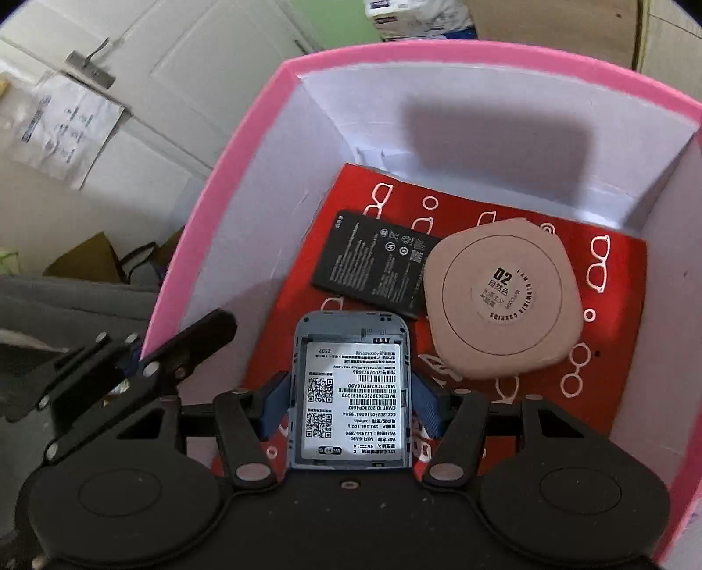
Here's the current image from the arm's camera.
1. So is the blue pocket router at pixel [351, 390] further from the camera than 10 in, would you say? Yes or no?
No.
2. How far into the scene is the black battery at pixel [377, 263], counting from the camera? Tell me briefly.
6.8 in, roughly.
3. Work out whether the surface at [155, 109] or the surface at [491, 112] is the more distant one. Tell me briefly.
The surface at [155, 109], I'd say.
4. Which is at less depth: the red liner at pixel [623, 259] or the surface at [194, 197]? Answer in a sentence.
Pretty sure it's the red liner at pixel [623, 259].
